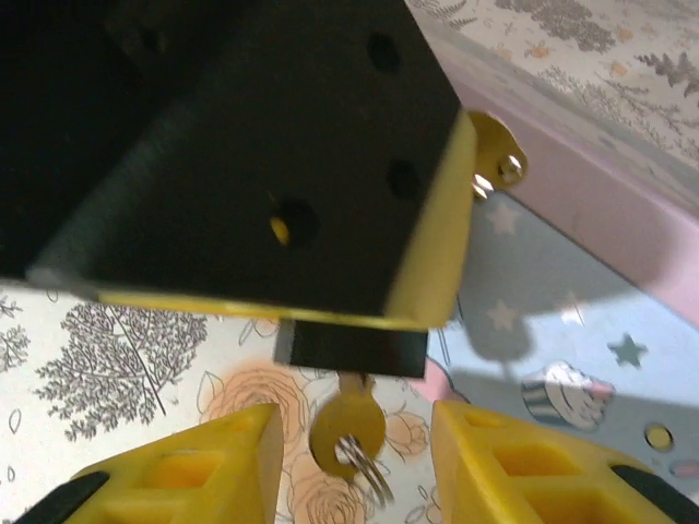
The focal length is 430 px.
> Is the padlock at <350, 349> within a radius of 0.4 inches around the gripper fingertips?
no
